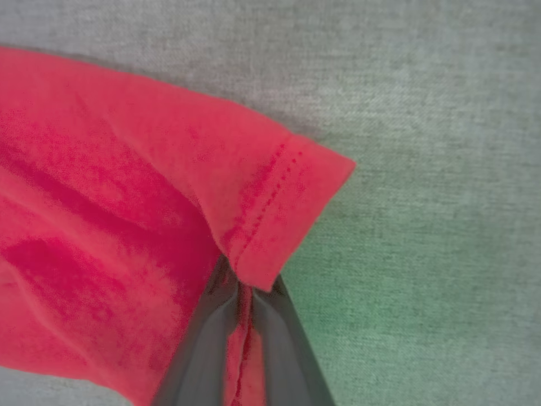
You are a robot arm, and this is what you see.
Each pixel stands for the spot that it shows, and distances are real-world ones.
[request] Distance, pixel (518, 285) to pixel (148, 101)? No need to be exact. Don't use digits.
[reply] thirteen centimetres
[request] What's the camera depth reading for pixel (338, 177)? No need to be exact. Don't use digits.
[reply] eight centimetres
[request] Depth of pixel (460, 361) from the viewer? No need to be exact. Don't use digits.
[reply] ten centimetres
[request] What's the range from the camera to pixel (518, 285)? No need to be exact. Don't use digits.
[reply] ten centimetres
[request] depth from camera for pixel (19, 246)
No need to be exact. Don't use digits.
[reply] ten centimetres
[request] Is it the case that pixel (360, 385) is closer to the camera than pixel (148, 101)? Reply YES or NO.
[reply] NO
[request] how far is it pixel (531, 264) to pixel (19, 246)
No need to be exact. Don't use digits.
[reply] eighteen centimetres
